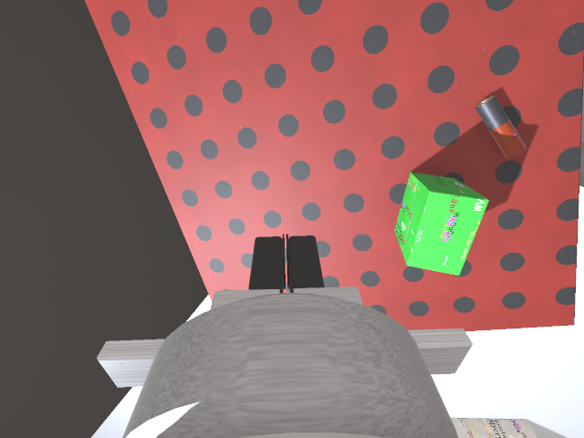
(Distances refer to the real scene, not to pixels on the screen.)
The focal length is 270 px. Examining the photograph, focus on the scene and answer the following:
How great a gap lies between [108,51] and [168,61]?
86 millimetres

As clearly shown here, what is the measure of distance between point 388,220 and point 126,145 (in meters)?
0.531

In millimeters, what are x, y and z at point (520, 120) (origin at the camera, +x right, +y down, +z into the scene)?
(239, -103, 283)

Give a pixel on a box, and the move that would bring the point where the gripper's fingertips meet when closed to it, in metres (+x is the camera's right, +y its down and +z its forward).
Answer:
(438, 222), offset (0.136, -0.011, 0.118)

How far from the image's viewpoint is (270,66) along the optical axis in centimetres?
31.5

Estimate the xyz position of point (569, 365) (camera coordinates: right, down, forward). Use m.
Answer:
(1.116, 0.588, 1.086)

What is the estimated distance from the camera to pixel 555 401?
1.156 m

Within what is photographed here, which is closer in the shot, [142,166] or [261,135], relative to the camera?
[261,135]

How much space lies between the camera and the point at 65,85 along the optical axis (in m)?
0.459

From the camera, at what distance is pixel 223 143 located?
0.360 meters

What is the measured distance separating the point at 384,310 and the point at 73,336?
1.512 ft

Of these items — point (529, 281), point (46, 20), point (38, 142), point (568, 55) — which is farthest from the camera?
point (46, 20)

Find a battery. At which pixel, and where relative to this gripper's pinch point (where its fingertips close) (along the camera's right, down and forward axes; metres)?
(500, 127), offset (0.214, -0.107, 0.145)

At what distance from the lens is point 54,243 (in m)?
0.400

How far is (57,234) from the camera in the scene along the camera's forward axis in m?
0.406

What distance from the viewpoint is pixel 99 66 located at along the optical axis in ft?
1.744

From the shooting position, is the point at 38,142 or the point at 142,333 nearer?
the point at 38,142

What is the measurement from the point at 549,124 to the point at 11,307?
2.155 feet

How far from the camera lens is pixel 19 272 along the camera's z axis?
1.167 feet
